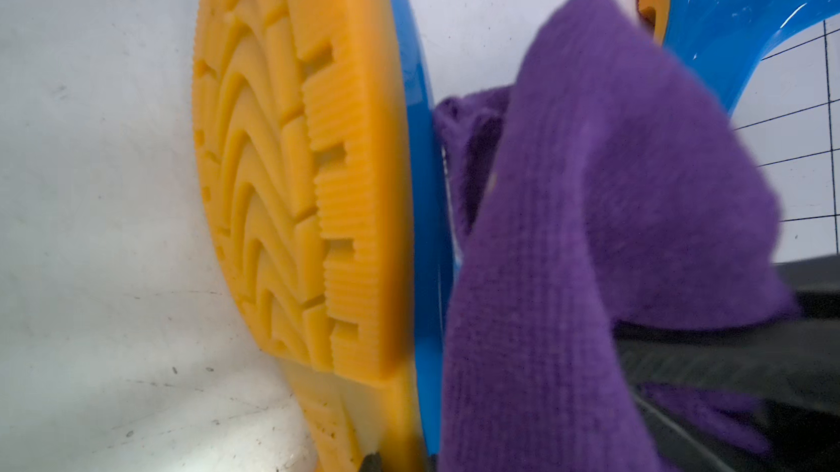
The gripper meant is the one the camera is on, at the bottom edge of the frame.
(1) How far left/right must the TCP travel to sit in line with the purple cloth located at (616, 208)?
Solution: For the purple cloth: 3.8 centimetres right.
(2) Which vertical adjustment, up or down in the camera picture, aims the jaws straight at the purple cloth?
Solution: Up from the camera's view.
